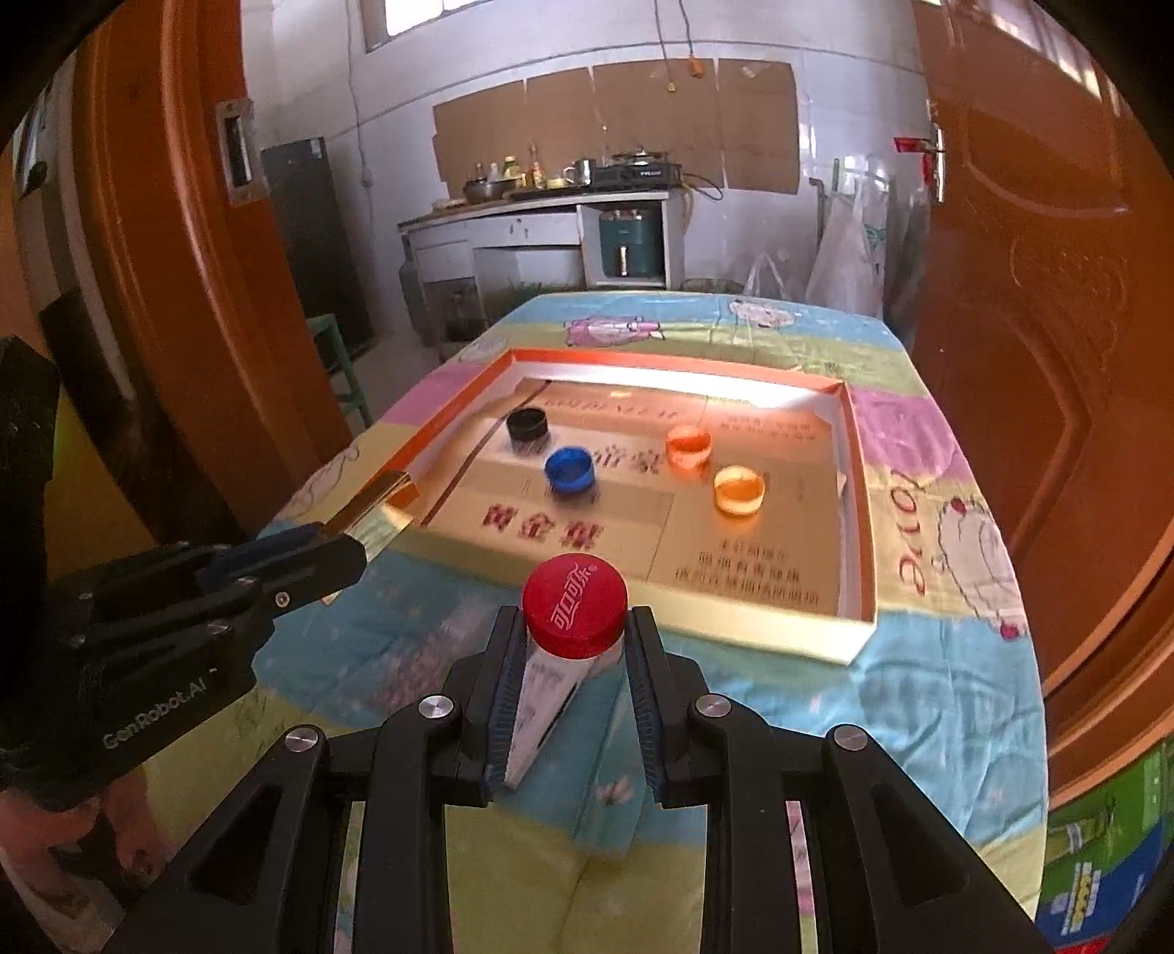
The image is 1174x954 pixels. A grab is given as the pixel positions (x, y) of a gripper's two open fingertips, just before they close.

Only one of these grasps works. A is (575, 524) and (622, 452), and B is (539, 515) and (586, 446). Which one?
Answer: B

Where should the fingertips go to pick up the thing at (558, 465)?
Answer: [[531, 487], [611, 472]]

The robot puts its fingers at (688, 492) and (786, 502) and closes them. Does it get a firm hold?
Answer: Yes

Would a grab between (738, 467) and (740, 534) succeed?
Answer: Yes

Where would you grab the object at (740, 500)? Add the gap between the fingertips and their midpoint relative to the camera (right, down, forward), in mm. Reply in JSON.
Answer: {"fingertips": [[696, 492], [779, 504]], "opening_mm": 51, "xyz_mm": [94, -3, 259]}

